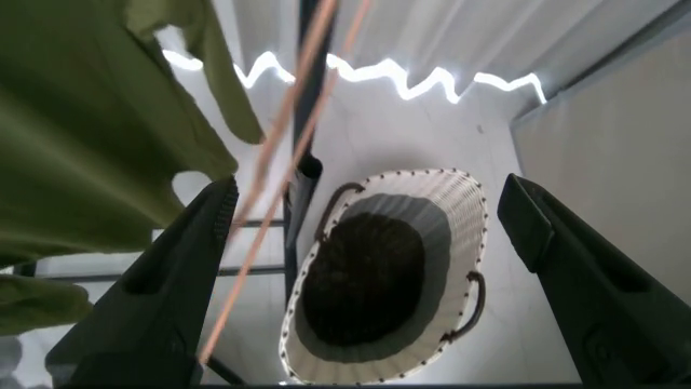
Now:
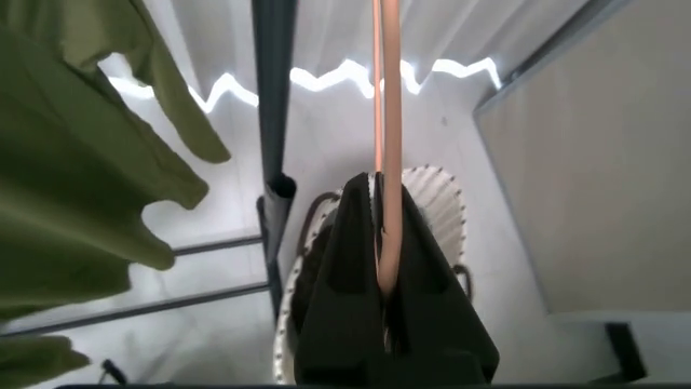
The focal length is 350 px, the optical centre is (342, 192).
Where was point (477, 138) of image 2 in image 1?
[512, 150]
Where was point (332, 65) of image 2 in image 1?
[371, 59]
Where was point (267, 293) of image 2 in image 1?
[282, 276]
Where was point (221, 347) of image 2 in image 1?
[233, 321]
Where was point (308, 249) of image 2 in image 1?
[326, 235]
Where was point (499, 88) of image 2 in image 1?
[542, 101]
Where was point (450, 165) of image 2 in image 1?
[480, 174]
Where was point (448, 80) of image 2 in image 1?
[490, 92]
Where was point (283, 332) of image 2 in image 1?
[292, 311]
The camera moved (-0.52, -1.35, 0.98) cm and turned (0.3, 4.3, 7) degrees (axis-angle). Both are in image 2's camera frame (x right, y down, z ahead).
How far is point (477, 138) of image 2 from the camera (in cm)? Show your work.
Same point in image 1: (512, 150)
Lens distortion: small
With the camera's turn undone = (512, 150) rotated by (-0.3, -4.3, -7) degrees = (475, 135)
Disparity in y = 135 - 138 = -3 px, too small to triangulate
Depth by eye ≈ 134.7 cm
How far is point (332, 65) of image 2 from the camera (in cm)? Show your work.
Same point in image 1: (371, 59)
Lens distortion: small
With the camera's turn undone = (371, 59) rotated by (-0.3, -4.3, -7) degrees = (328, 60)
Disparity in y = 60 - 65 = -5 px, too small to triangulate
Depth by eye ≈ 119.2 cm
